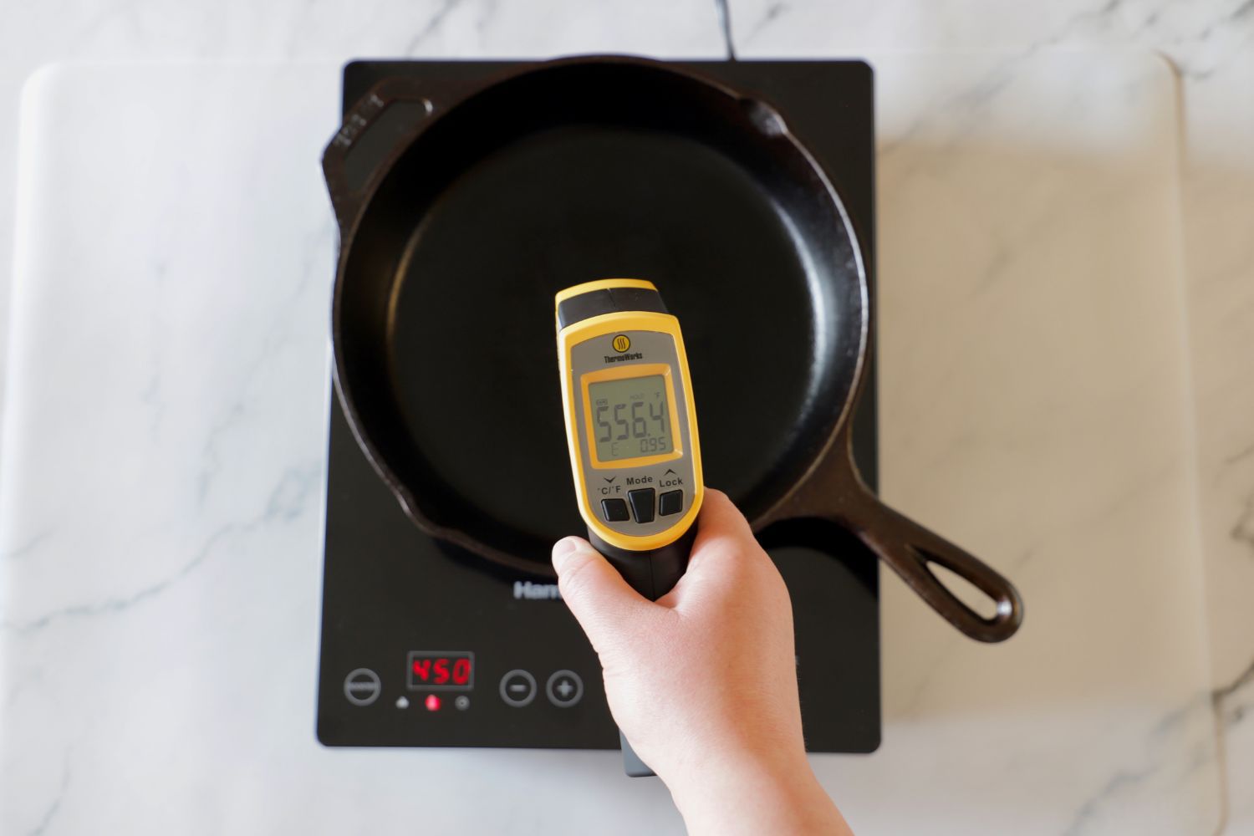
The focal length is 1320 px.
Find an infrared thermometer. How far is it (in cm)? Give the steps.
Position in the image: (631, 432)
Opposite edges: (612, 278), (649, 771)
Size in pixels = √((649 − 612)² + (771 − 278)²) = 494 px
True size ≈ 20.4 cm
Distance = focal length × true size ÷ size in pixels = 1320 × 20.4 ÷ 494 = 54.5 cm
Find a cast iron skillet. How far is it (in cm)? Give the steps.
Position in the image: (578, 223)
Opposite edges: (328, 178), (1020, 604)
Size in pixels = √((1020 − 328)² + (604 − 178)²) = 813 px
True size ≈ 42.5 cm
Distance = focal length × true size ÷ size in pixels = 1320 × 42.5 ÷ 813 = 69.0 cm
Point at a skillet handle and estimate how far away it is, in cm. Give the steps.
Position in the image: (918, 572)
Opposite edges: (848, 502), (1016, 629)
Size in pixels = √((1016 − 848)² + (629 − 502)²) = 211 px
True size ≈ 9.8 cm
Distance = focal length × true size ÷ size in pixels = 1320 × 9.8 ÷ 211 = 61.3 cm
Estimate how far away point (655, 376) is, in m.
0.55
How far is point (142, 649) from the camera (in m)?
0.69
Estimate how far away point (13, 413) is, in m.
0.71
